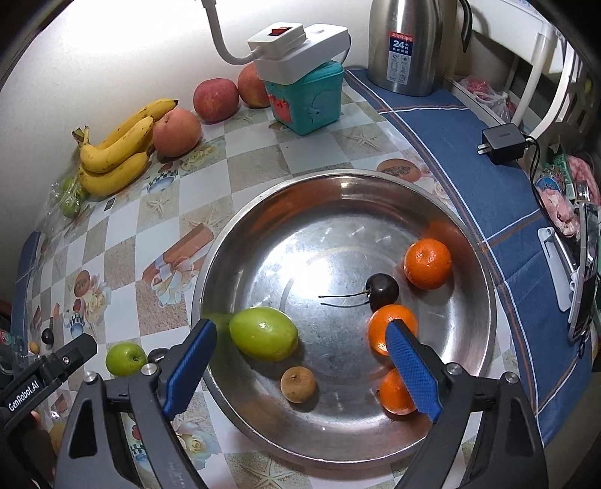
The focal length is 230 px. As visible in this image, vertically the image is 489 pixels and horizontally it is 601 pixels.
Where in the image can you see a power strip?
(297, 45)

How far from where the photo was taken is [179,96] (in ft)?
0.932

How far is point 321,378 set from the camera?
159 mm

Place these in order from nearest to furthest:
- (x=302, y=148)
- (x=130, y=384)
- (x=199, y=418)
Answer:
(x=130, y=384) < (x=199, y=418) < (x=302, y=148)

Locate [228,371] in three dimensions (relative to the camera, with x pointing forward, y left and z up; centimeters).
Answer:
(15.0, 5.2, -8.2)

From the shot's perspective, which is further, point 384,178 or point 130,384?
point 384,178

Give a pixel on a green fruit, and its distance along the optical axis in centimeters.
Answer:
[263,333], 14.3 centimeters

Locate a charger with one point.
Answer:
(502,145)

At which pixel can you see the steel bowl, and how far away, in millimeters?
(470, 241), 150 millimeters

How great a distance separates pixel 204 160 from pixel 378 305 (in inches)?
10.30

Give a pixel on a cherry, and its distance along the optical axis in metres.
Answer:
(383, 290), 0.158 metres

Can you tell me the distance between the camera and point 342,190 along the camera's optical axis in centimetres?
19.4

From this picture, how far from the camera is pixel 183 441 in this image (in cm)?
14.1

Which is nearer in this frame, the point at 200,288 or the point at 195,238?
the point at 200,288

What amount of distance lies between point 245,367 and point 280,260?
3.67 inches

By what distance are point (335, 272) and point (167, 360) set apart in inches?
5.72

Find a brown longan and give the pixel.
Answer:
(299, 384)

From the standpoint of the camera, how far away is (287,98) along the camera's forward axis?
0.209 metres

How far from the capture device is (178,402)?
0.060m

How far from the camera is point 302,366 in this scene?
6.44 inches

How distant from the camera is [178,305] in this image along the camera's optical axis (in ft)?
0.634

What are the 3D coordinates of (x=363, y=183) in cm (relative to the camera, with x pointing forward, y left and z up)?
(18.7, -5.6, 6.5)

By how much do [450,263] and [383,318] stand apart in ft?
0.220
